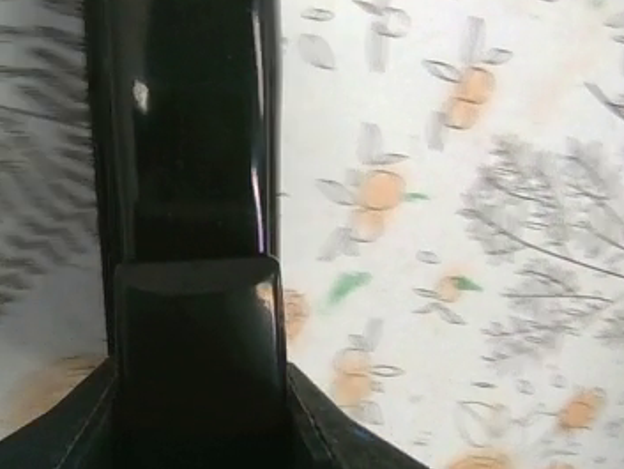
point-to-point distance the point at (250, 7)–the point at (181, 360) (cm) ... 6.2
camera-to-point at (600, 446) distance (cm) ... 27.7
the point at (260, 121) distance from lens (cm) ... 12.8
the point at (181, 360) depth from viewpoint (cm) ... 11.4
